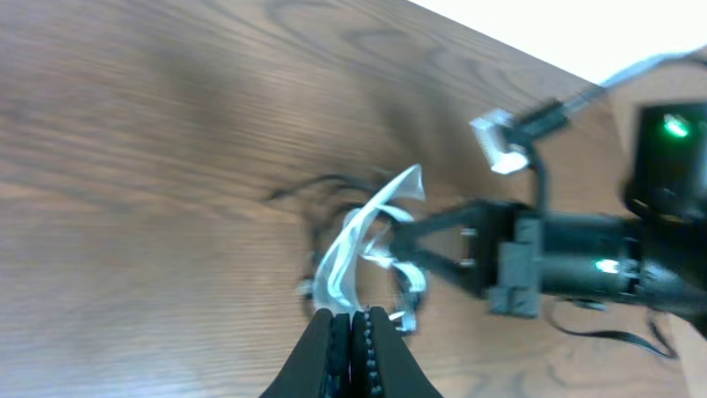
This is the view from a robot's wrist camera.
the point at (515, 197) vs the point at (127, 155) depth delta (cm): 26.0
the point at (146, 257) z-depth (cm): 30.3
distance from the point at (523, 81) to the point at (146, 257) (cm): 65.5
